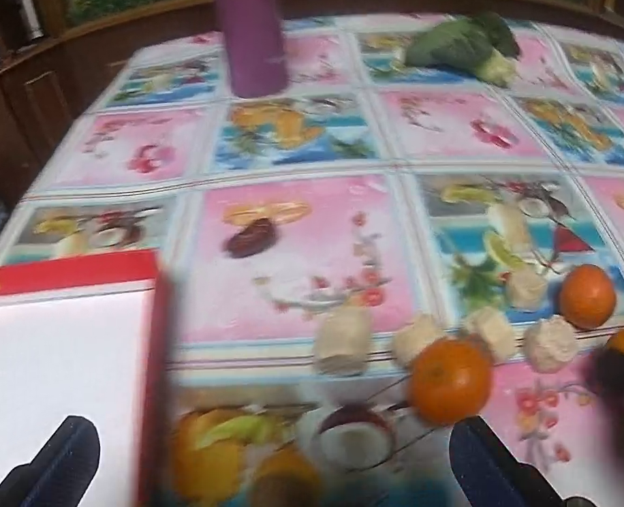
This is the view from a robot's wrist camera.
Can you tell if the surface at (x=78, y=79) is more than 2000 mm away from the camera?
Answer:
No.
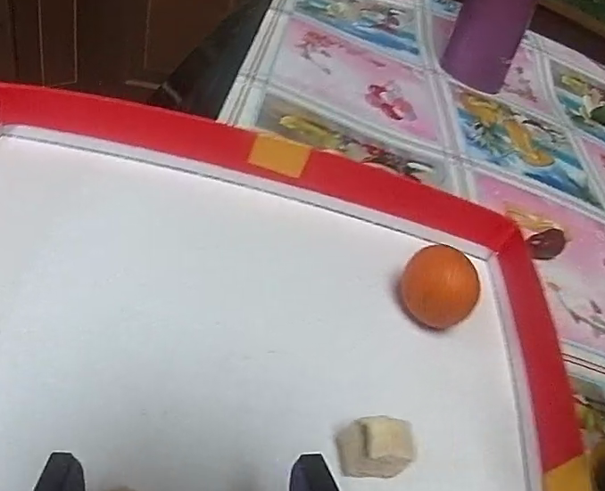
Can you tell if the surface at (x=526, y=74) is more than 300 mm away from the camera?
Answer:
Yes.
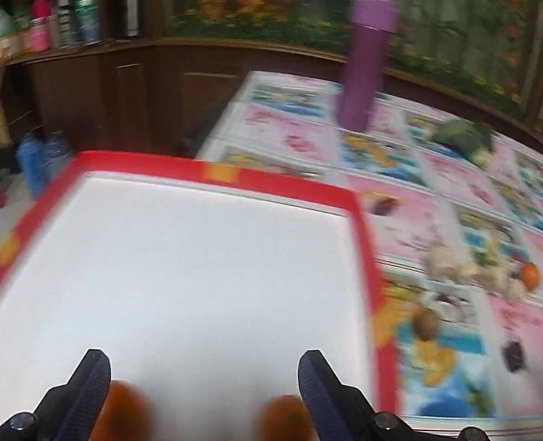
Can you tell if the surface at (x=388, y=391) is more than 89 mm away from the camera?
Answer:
Yes.
